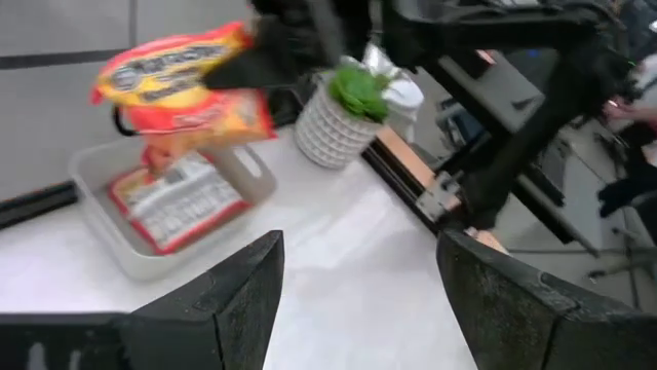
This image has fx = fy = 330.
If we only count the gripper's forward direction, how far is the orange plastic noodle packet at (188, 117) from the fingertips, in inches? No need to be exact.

Roughly 6 inches

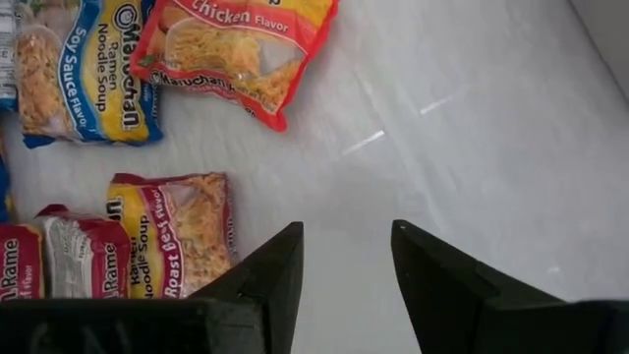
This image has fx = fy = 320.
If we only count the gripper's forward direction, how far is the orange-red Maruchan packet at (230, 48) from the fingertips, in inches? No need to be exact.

Roughly 5 inches

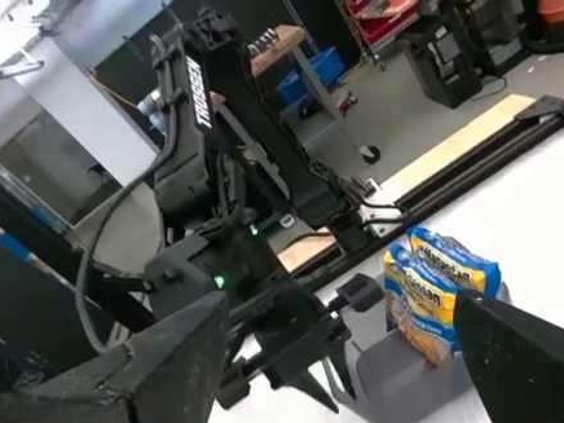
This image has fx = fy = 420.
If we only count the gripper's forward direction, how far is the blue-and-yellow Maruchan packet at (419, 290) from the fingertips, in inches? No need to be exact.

Roughly 11 inches

